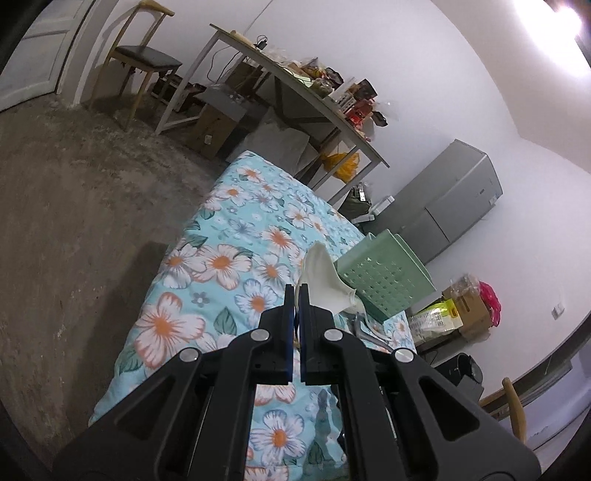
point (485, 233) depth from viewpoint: 1.81 m.
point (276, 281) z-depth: 0.29 m.
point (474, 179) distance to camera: 1.63 m.
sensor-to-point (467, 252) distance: 1.92 m.
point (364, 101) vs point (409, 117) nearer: Point (364, 101).
